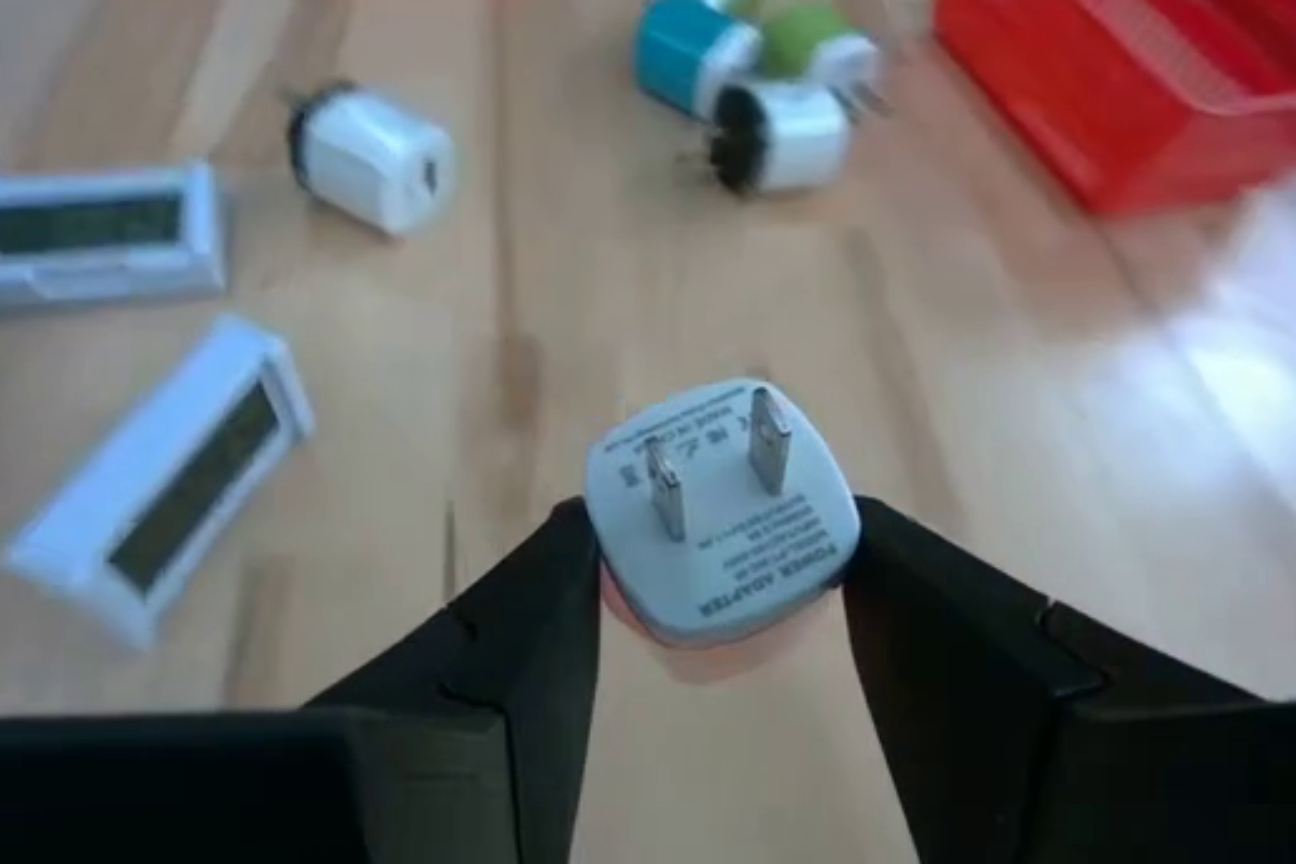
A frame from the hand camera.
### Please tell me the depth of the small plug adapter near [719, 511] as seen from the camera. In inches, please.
I'd estimate 3.8 inches.

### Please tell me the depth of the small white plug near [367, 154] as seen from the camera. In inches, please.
I'd estimate 8.6 inches.

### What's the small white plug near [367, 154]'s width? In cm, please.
3.3 centimetres wide.

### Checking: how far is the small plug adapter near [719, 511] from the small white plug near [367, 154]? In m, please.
~0.169 metres

